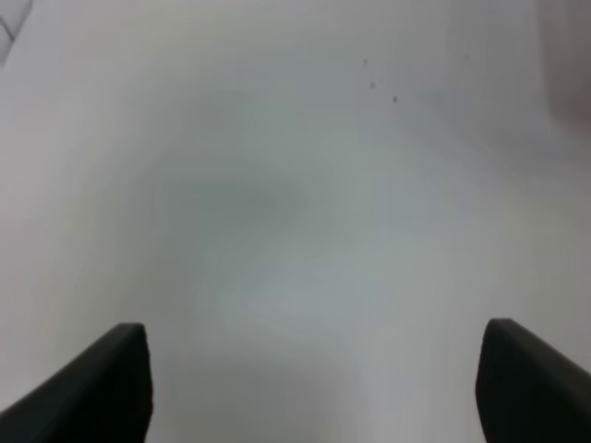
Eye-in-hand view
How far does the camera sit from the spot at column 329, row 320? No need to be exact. About 36 centimetres.
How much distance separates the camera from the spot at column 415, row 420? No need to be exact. About 33 centimetres.
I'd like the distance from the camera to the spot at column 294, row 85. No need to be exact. About 46 centimetres.
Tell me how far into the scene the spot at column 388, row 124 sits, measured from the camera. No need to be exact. About 44 centimetres.
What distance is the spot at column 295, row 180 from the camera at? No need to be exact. About 42 centimetres.
